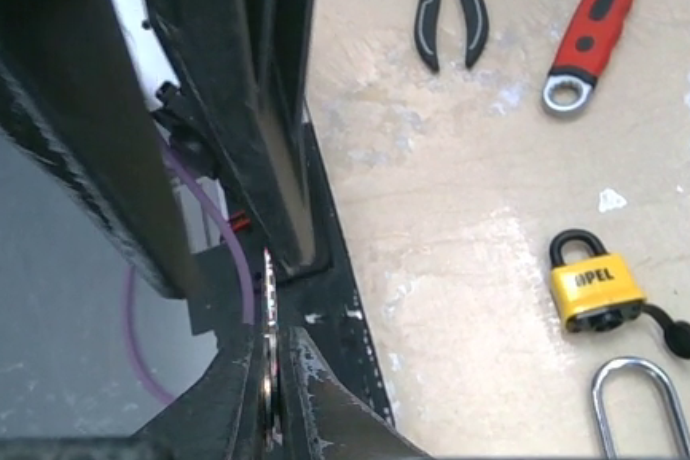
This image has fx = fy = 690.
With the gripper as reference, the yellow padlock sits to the right.
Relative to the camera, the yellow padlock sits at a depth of 41 cm.
